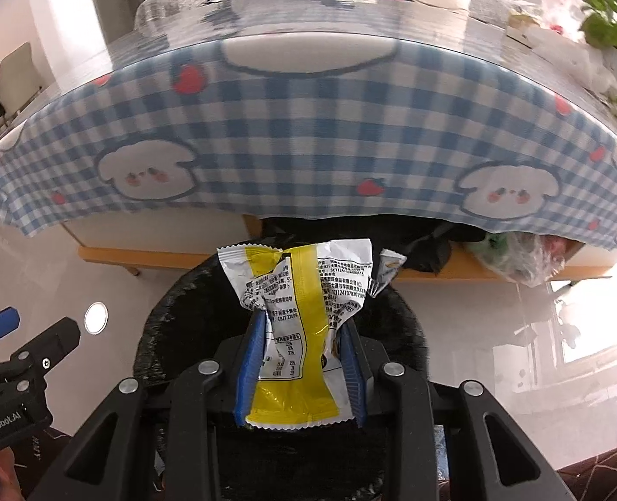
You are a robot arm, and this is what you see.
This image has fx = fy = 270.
extra camera distance the black-lined trash bin @ (158, 316) compared to the yellow snack wrapper @ (298, 312):
12.3 centimetres
depth to point (268, 108):
15.3 centimetres
distance camera to point (479, 214):
22.4 centimetres
point (206, 137) distance from viewpoint:
17.3 centimetres
depth to point (185, 179):
21.0 centimetres
